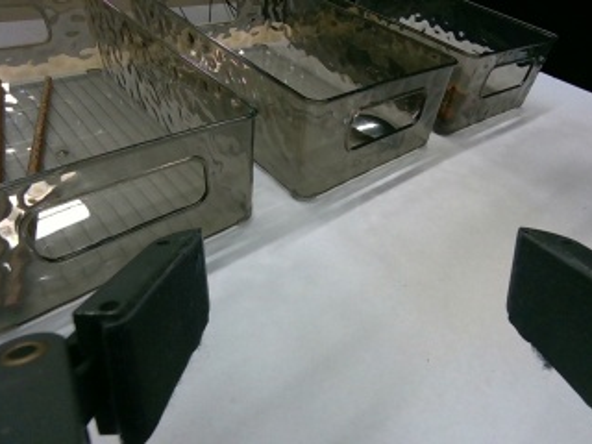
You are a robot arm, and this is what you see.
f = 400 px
the spot at pixel [513, 82]-the spot at pixel [182, 404] closer to camera - The spot at pixel [182, 404].
the spot at pixel [102, 346] z distance from camera - 2.6 inches.
nearest pick (the spot at pixel [69, 19], the spot at pixel [328, 387]) - The spot at pixel [328, 387].
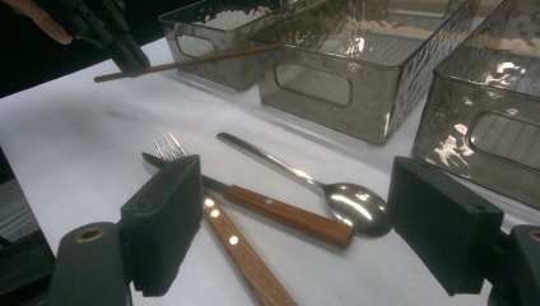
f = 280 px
the spot at pixel [422, 214]-the spot at pixel [215, 182] closer to camera - The spot at pixel [422, 214].
the spot at pixel [150, 279] z distance from camera - 2.6 inches.
nearest pick (the spot at pixel [145, 231], the spot at pixel [205, 282]) - The spot at pixel [145, 231].
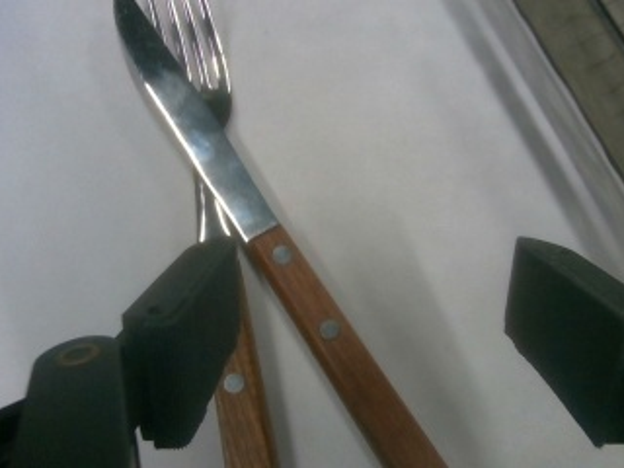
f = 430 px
the spot at pixel [248, 82]-the spot at pixel [293, 437] closer to camera - The spot at pixel [293, 437].
the spot at pixel [609, 371] z distance from camera - 2.6 inches.
nearest pick (the spot at pixel [69, 211], the spot at pixel [180, 426]) - The spot at pixel [180, 426].
